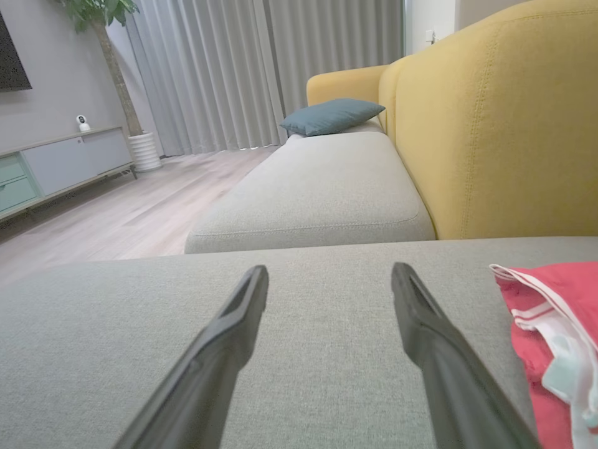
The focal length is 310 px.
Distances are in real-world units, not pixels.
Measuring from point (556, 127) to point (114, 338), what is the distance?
2.091 feet

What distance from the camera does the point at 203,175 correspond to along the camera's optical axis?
112.67 inches

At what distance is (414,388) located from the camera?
8.29 inches

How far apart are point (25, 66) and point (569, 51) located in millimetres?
3417

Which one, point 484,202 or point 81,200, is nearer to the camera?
point 484,202

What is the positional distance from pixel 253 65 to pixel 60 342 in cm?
377.4

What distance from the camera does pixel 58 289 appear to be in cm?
47.5

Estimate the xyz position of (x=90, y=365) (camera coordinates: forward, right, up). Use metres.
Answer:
(0.298, -0.201, -0.136)

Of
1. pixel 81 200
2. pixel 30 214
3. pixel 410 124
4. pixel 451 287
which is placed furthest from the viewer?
pixel 81 200

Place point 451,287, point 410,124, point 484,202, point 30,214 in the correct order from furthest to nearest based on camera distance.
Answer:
point 30,214 > point 410,124 > point 484,202 > point 451,287

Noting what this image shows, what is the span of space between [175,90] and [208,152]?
77.9 cm

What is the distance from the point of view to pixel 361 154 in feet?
3.45

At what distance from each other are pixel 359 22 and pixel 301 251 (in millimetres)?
3552

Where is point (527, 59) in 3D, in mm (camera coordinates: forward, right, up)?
(409, 318, 231)

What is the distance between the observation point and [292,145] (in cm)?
143.7

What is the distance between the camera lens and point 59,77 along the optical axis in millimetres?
2812

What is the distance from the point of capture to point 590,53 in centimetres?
38.6

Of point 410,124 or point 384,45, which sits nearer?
point 410,124

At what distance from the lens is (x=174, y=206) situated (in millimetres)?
2128

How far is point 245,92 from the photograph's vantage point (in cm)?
373.5

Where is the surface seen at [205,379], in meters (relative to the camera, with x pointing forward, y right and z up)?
(0.066, -0.020, -0.034)

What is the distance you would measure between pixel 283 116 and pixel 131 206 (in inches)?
83.74

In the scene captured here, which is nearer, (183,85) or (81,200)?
(81,200)
